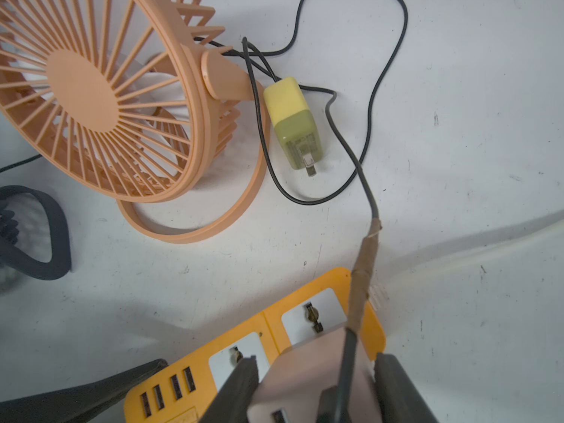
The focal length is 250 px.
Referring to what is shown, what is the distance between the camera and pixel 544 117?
0.564ft

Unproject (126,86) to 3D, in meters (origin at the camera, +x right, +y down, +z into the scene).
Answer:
(-0.079, -0.059, 0.134)

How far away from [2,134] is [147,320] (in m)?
0.26

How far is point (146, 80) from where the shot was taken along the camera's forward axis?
0.13m

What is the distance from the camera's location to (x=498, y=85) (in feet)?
0.61

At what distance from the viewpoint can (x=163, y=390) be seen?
6.26 inches

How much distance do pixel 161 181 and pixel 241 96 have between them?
0.07m

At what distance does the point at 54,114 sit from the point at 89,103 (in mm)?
30

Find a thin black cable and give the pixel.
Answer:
(342, 141)

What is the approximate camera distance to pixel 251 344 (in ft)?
0.51

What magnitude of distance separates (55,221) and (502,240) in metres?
0.35

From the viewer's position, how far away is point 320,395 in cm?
8.1

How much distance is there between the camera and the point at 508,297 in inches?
5.81

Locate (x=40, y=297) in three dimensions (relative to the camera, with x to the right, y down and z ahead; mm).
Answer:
(-205, 68, 221)

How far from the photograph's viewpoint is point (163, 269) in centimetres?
20.3

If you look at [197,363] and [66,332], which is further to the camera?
[66,332]

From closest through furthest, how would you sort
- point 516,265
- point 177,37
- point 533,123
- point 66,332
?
point 177,37 < point 516,265 < point 533,123 < point 66,332

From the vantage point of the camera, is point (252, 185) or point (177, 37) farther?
point (252, 185)
